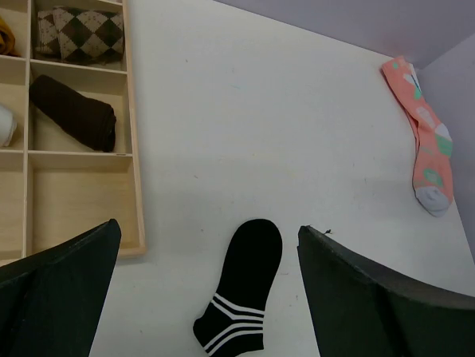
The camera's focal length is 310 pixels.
Input: Would a 0.021 m forward shift leave the gripper's fingertips beyond the sock at pixel (x=229, y=331)?
(A) Yes
(B) No
Output: B
Input: Which direction in the image, down or up, should the wooden tray at pixel (x=40, y=191) be moved toward the sock at pixel (x=229, y=331)?
(A) up
(B) down
Output: B
Input: To get to the sock at pixel (x=229, y=331), must the wooden tray at pixel (x=40, y=191) move right or left in the picture?
(A) right
(B) left
Output: A
